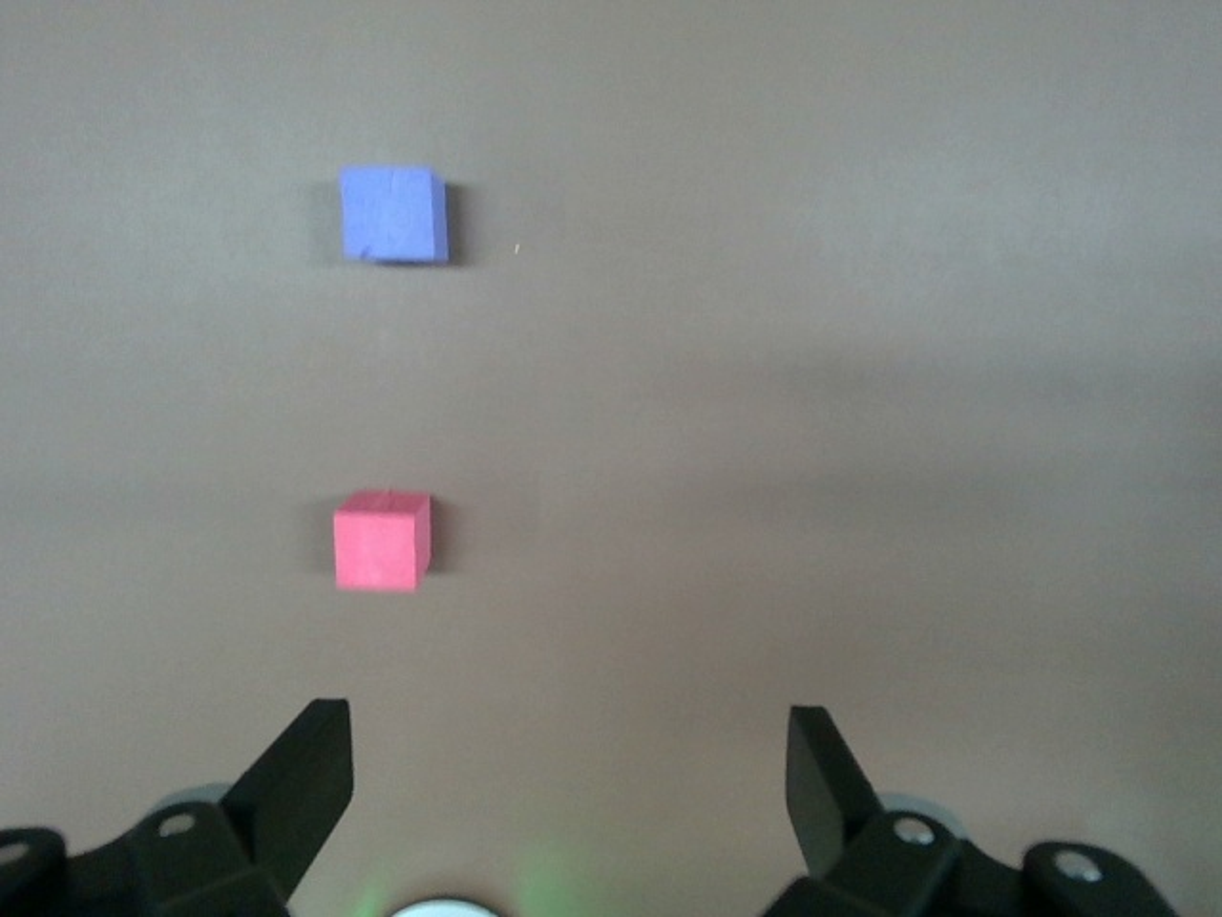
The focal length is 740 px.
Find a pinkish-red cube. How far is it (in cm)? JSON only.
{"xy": [384, 553], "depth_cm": 55.1}
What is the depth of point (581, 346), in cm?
58.2
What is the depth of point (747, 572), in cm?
63.3
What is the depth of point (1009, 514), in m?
0.634
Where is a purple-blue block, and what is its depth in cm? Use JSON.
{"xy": [392, 201], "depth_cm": 49.4}
